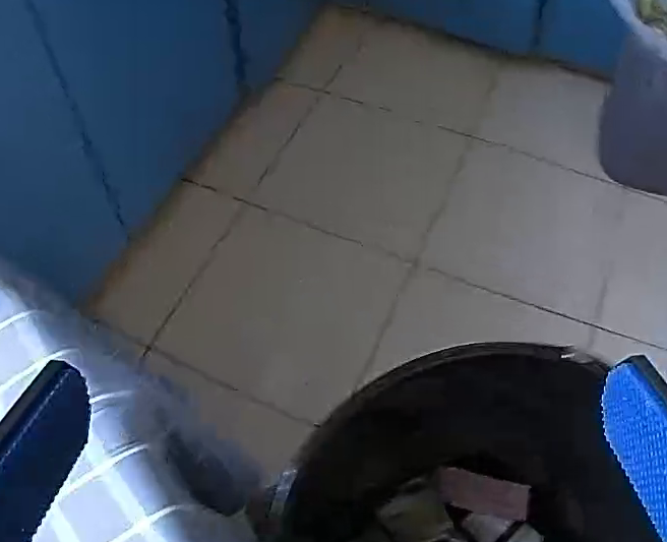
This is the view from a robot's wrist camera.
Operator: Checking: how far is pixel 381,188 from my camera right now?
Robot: roughly 102.6 centimetres
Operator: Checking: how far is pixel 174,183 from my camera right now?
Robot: roughly 100.0 centimetres
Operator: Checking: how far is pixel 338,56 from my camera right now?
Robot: roughly 120.3 centimetres
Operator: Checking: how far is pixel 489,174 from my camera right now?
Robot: roughly 103.7 centimetres
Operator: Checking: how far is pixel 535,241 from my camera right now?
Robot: roughly 96.5 centimetres
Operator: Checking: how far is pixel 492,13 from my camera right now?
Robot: roughly 111.0 centimetres
